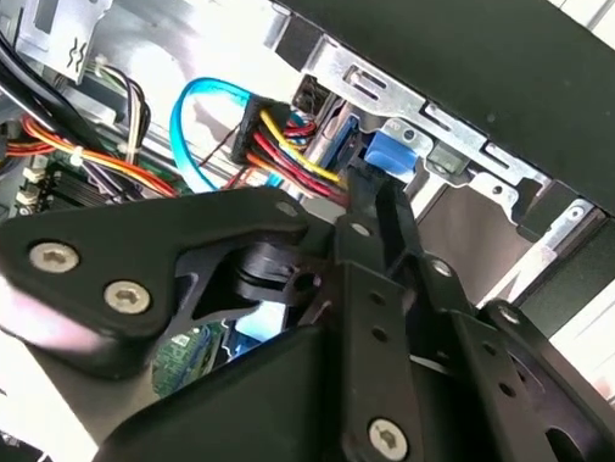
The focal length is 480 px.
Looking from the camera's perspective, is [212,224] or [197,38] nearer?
[212,224]

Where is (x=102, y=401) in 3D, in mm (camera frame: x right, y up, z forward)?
(-28, -23, 67)

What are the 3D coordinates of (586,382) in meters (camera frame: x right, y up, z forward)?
(0.061, -0.033, 0.100)

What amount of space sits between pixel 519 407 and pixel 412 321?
4.0 centimetres

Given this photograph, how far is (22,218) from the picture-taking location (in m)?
0.076

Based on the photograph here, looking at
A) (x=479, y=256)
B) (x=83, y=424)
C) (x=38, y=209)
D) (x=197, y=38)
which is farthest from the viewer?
(x=38, y=209)

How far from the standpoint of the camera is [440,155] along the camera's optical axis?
6.14 inches

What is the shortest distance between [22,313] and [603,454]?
0.100 meters

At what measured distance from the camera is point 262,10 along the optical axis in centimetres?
12.9

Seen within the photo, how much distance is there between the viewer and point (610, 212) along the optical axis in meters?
0.140

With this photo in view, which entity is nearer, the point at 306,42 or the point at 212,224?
the point at 212,224

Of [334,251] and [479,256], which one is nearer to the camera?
[334,251]

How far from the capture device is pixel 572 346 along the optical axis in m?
0.382

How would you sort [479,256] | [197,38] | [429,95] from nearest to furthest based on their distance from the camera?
[429,95], [479,256], [197,38]

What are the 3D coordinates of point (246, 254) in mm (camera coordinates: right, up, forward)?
(-13, -5, 107)

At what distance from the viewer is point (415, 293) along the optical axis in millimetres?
119

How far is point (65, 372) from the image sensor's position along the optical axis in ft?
0.223

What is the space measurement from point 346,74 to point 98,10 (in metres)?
0.166

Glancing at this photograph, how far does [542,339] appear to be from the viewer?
0.365 ft

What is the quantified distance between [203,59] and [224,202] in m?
0.227

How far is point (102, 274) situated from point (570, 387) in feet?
0.303

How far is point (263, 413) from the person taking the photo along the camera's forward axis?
0.223 ft

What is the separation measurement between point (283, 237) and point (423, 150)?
68 millimetres
